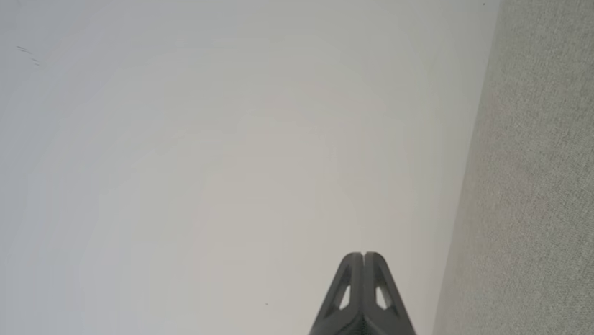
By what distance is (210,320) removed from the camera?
684mm

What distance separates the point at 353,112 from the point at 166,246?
0.39 metres

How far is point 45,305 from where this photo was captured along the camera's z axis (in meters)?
0.70

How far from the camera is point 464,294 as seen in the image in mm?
341

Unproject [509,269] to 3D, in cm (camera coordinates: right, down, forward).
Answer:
(16.2, 7.7, 24.3)

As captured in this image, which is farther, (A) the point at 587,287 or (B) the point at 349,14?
(B) the point at 349,14

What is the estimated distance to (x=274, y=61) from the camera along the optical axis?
1.747 ft

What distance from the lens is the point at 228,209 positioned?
2.041ft

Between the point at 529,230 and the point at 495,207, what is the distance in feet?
0.20

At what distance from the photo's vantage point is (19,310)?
2.314 ft

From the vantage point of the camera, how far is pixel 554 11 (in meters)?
0.21

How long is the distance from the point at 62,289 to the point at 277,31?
1.923 ft

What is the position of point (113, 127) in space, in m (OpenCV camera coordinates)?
(-0.271, -0.059, 0.592)

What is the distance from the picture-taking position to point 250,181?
603 millimetres

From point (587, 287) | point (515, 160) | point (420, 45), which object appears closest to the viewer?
point (587, 287)

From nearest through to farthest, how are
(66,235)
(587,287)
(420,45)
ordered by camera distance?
(587,287) < (420,45) < (66,235)

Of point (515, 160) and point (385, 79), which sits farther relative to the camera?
point (385, 79)

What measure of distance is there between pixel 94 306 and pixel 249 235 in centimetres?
32.3

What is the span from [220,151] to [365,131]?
232 mm

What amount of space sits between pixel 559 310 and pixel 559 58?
15.4cm

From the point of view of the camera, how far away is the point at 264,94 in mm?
558

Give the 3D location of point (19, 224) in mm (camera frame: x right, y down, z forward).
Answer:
(-451, 95, 645)
